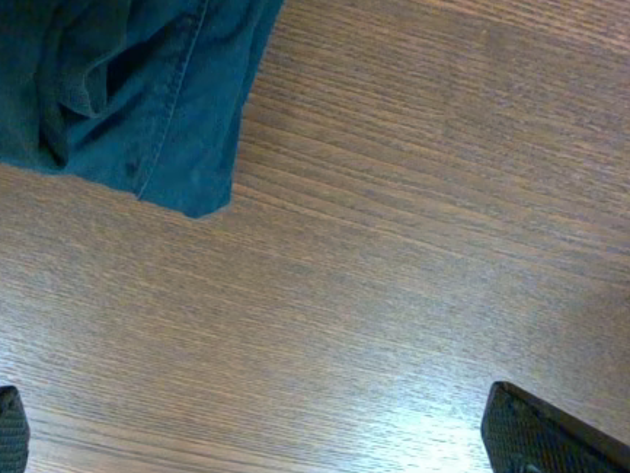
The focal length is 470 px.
Question: What's the z-distance of the surface at <504, 130> from the camera?
[A] 9 inches
[B] 6 inches
Answer: A

Question: What is the distance between the camera and the surface at <41, 77>?
[A] 6 inches
[B] 3 inches
Answer: A

Question: Report the depth value at the surface at <92, 285>.
[A] 9 inches
[B] 4 inches
[C] 2 inches
[D] 1 inch
Answer: A

Question: From the camera's point of view, is the surface at <56, 195> or the surface at <236, 412> farther away?
[A] the surface at <236, 412>
[B] the surface at <56, 195>
Answer: A

Question: What distance separates the surface at <489, 347> from the camera?
[A] 16 inches
[B] 4 inches
[C] 10 inches
[D] 6 inches
Answer: C

